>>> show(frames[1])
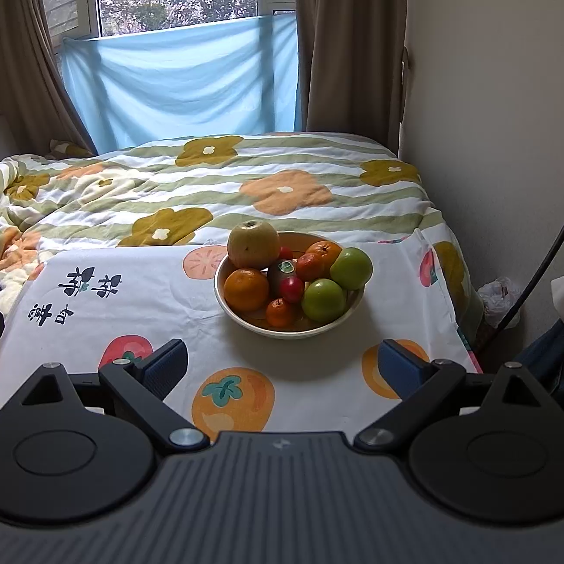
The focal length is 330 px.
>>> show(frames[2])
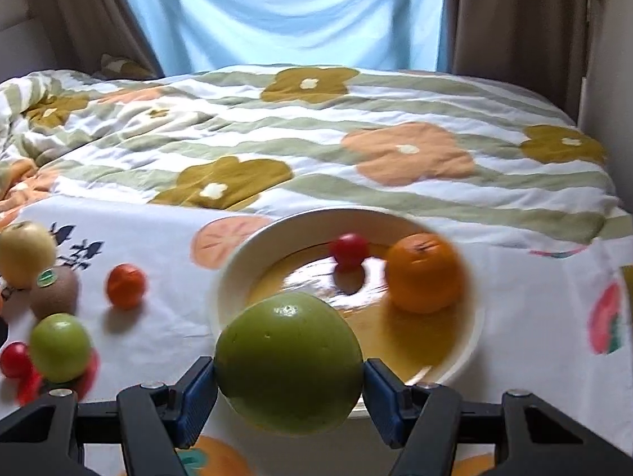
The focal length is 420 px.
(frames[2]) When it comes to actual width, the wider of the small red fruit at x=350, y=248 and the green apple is the green apple.
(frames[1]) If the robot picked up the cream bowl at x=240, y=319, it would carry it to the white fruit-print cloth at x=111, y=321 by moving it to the left in the frame.
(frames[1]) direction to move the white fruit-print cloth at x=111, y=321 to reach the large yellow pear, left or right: right
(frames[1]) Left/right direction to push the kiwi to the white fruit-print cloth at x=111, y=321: left.
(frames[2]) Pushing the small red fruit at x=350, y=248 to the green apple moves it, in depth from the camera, closer
